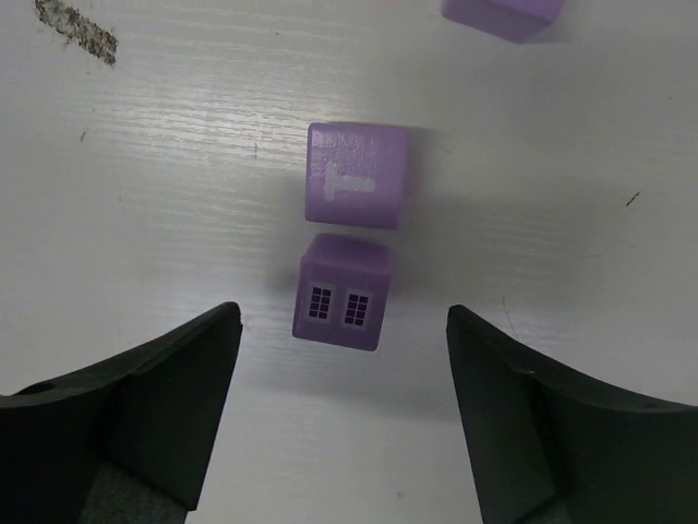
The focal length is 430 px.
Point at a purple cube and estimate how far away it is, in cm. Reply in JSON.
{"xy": [345, 272], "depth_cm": 13.7}
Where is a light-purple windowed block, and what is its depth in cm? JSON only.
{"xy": [515, 21], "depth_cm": 12.0}
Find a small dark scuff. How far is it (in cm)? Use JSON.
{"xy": [67, 27], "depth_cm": 14.7}
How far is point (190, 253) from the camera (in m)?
0.169
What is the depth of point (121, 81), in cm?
15.1
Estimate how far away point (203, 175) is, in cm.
15.9
